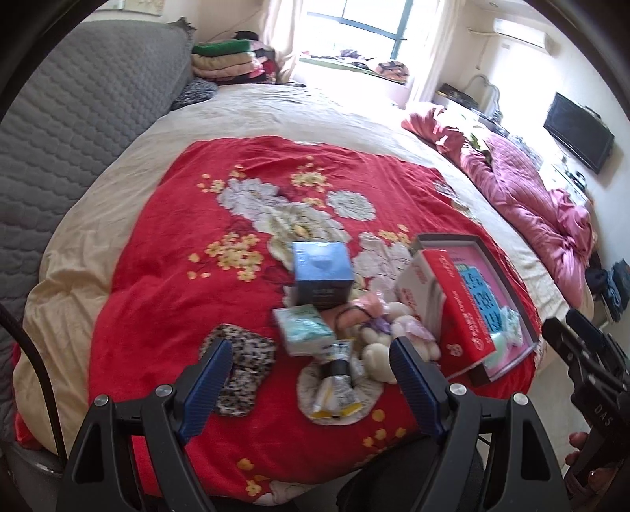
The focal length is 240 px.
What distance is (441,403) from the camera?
6.7cm

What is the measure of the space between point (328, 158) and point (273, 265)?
1.301 feet

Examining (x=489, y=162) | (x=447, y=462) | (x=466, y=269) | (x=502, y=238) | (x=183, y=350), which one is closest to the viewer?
(x=447, y=462)

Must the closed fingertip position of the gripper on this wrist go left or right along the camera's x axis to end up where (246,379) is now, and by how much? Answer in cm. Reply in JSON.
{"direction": "left", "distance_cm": 7.3}

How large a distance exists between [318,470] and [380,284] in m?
0.288

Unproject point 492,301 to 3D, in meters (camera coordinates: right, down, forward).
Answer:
(0.381, 0.055, 0.408)

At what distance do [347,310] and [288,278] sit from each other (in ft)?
0.374

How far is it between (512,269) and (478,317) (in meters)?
0.371

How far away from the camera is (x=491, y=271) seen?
461 mm

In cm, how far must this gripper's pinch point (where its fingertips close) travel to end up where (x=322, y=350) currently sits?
14.0

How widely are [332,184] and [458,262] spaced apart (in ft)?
1.130

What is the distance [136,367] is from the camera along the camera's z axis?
22.7 cm

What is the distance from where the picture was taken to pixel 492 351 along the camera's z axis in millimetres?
245

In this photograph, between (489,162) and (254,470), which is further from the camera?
(489,162)

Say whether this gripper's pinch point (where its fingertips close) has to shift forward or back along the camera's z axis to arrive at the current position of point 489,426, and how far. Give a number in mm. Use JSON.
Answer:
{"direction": "back", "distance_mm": 74}

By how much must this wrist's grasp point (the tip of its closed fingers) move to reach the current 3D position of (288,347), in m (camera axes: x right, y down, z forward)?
(-0.025, 0.042, 0.120)

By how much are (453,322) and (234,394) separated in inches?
10.79

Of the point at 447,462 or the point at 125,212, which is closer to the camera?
the point at 447,462

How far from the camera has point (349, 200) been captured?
521 millimetres

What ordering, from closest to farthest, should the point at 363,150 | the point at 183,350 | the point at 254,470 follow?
the point at 254,470 < the point at 183,350 < the point at 363,150

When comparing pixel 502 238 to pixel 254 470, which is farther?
pixel 502 238

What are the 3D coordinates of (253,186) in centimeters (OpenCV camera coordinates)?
(-13.0, -19.4, 49.7)

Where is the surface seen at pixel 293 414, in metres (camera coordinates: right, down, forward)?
(-0.021, 0.159, 0.243)

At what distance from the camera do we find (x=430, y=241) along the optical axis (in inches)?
18.07

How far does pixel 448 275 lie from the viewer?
1.003 ft

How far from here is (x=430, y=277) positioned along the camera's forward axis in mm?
303

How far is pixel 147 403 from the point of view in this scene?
6.2 centimetres
